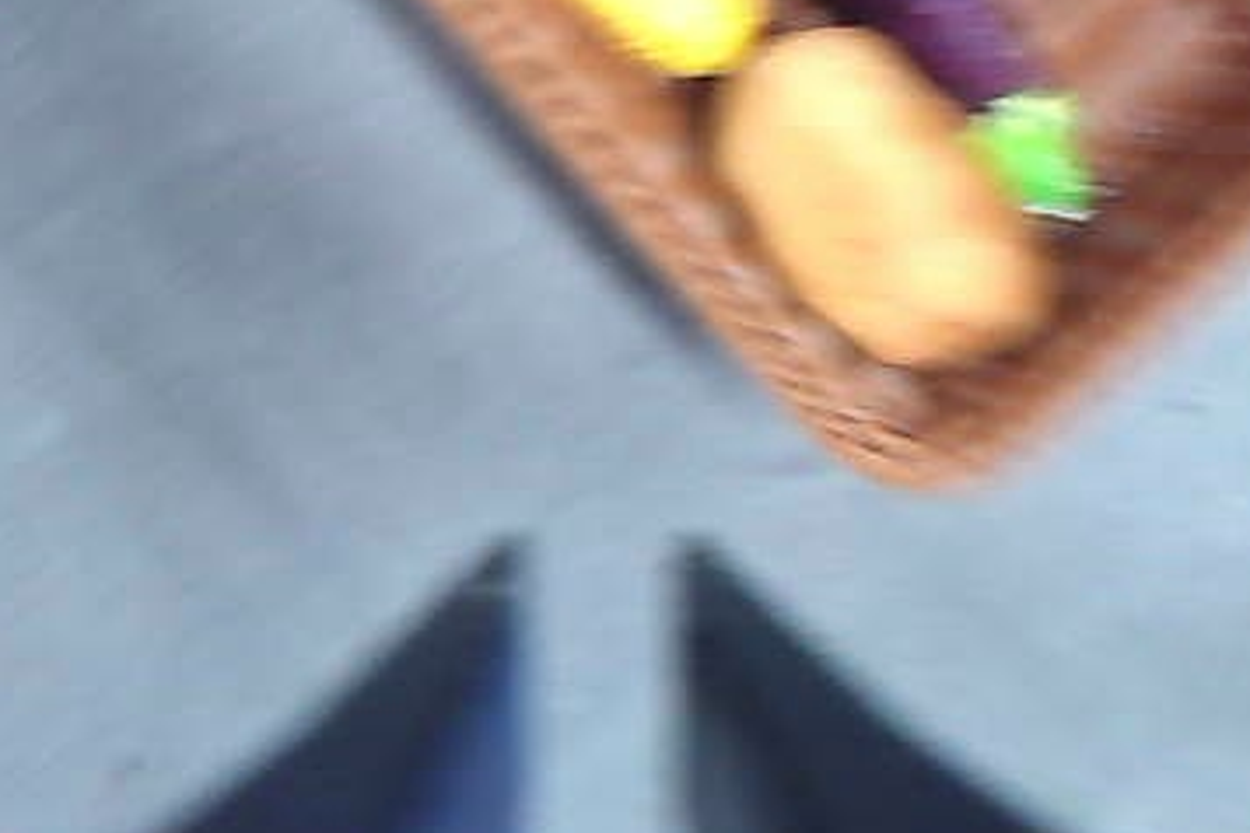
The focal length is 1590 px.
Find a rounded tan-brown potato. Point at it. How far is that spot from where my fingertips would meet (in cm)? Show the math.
Where the fingertips would meet: at (599, 589), depth ≈ 13.3 cm
Rounded tan-brown potato: at (880, 215), depth ≈ 45.8 cm
Ahead = object depth - fingertip depth = 45.8 - 13.3 = 32.5 cm
Right of the fingertips ≈ 8.1 cm
Down from the fingertips ≈ -4.2 cm
Straight-line distance = √(ahead² + right² + down²) = √(32.5² + 8.1² + (-4.2)²) = 33.8 cm
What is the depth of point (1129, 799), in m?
0.48
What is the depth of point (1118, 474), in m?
0.51
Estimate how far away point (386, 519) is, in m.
0.49
